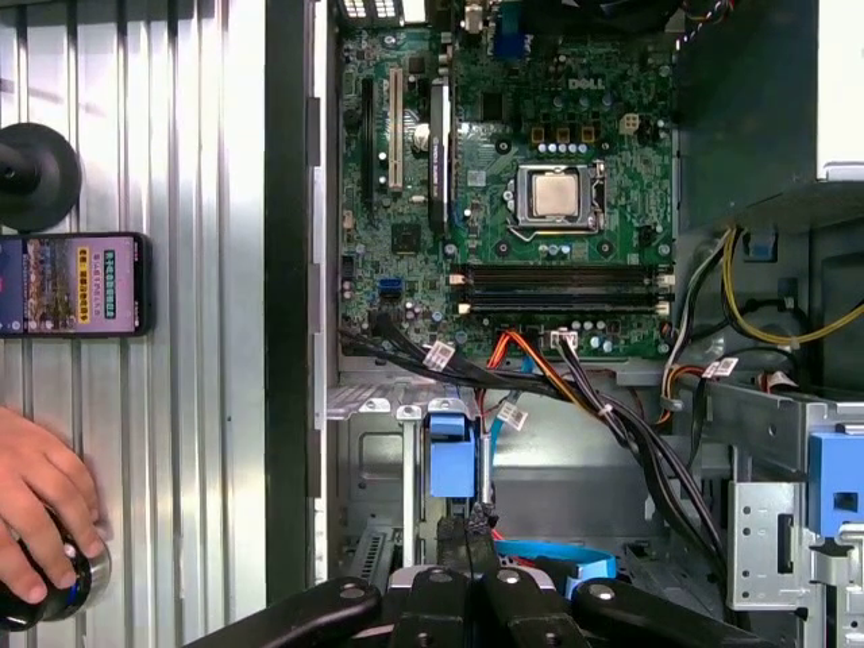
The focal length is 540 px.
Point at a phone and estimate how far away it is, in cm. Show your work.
Position in the image: (68, 284)
Endpoints: (76, 234), (76, 336)
Size in pixels = 336 - 234 = 102 px
Real size ≈ 7.8 cm
Distance = focal length * real size / size in pixels = 540 * 7.8 / 102 = 41.3 cm
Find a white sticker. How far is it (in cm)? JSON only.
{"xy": [442, 351], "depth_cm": 32.2}
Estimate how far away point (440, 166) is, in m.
0.324
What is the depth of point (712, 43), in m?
0.349
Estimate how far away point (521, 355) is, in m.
0.370
